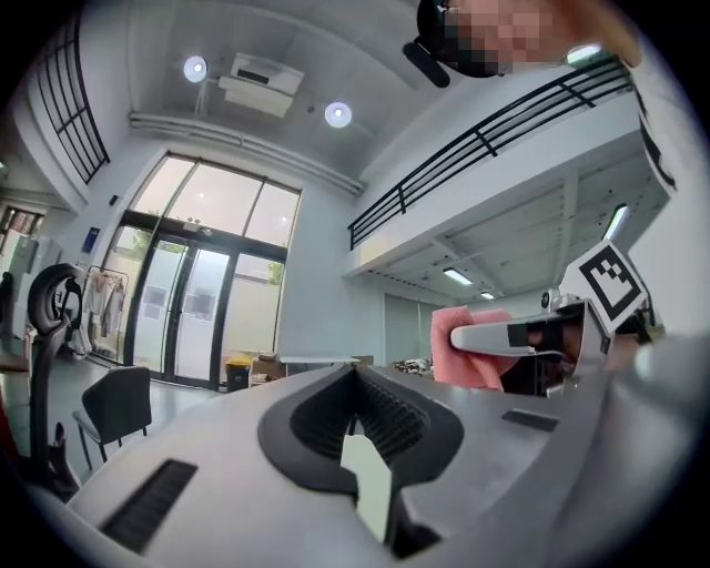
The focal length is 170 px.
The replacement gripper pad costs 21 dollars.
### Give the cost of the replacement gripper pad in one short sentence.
The replacement gripper pad costs 21 dollars.

### Which sits closer to the camera, the spot near [447, 366] or point [417, 219], in this frame?
the spot near [447, 366]

### Roughly how far is the spot near [447, 366] from point [286, 357] in the actual scene? Measure in feet.
9.0 ft

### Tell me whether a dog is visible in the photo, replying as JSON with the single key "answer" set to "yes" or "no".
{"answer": "no"}

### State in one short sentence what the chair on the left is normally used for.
It is normally used for sitting on.

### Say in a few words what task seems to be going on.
Handling a pink cloth with grippers

